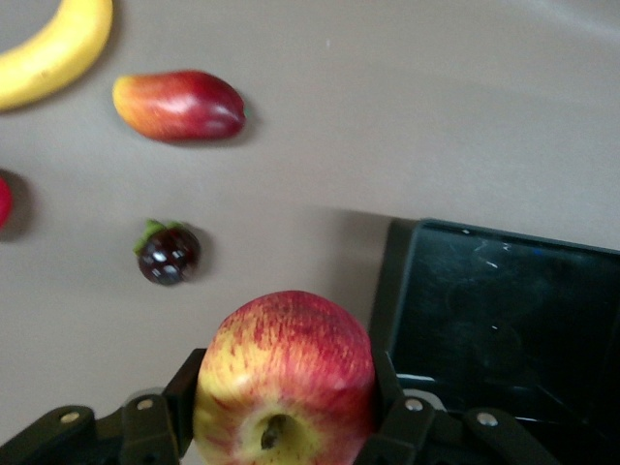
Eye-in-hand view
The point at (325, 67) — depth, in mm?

Depth: 385 millimetres.

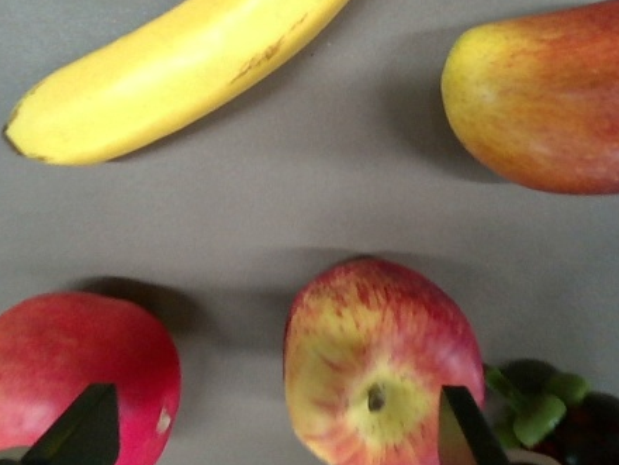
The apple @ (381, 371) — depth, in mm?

Depth: 173 millimetres.

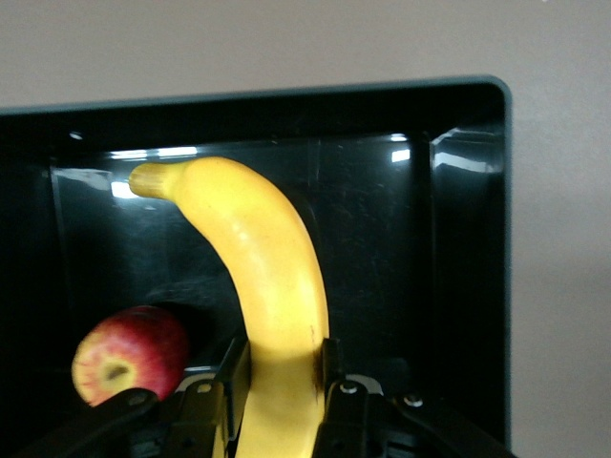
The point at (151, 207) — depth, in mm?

Depth: 290 millimetres.

